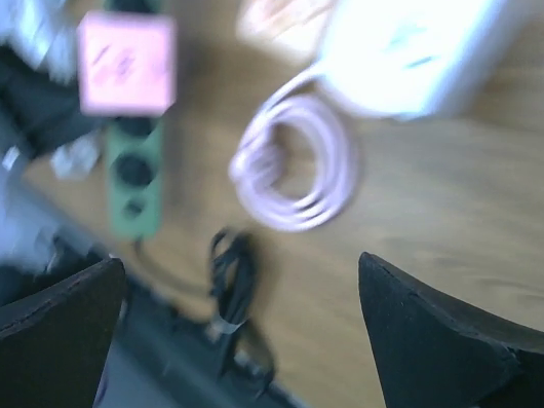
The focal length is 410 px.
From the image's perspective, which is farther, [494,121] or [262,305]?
[262,305]

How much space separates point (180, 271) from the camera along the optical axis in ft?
1.47

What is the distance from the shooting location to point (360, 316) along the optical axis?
1.040 ft

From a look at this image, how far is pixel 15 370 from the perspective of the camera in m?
0.08

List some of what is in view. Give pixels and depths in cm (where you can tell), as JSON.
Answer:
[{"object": "white plastic block", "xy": [417, 34], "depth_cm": 17.1}, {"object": "coiled pale-pink cord", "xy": [294, 162]}]

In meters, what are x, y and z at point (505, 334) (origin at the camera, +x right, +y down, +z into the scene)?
(0.045, 0.025, 0.078)

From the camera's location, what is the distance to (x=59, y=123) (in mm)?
321

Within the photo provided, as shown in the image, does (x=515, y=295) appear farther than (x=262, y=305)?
No

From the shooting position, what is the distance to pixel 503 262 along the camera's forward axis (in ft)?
0.82

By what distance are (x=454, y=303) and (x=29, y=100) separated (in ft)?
1.09

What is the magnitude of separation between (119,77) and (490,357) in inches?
11.05

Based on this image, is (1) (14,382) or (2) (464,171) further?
(2) (464,171)

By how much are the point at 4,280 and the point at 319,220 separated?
1.307 feet

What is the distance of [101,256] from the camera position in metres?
0.55

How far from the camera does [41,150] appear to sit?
32.3 centimetres

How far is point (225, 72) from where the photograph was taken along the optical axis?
13.81 inches

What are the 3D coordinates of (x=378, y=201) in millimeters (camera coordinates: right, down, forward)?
(75, -1, 290)

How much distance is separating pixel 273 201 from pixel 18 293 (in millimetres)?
342
